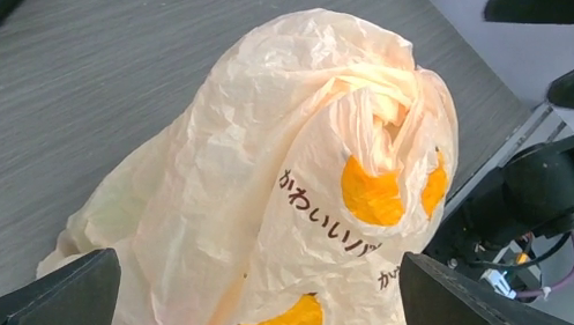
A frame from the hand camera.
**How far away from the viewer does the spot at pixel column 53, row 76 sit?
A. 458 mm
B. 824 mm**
A. 458 mm

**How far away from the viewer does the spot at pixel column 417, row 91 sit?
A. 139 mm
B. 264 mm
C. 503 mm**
B. 264 mm

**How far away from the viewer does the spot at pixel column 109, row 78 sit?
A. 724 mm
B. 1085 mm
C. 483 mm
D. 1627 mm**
C. 483 mm

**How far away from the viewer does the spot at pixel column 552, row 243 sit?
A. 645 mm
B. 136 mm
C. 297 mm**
A. 645 mm

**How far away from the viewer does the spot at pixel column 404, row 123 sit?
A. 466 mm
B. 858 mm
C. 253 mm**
C. 253 mm

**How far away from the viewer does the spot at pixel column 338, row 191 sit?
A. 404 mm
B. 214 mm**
B. 214 mm

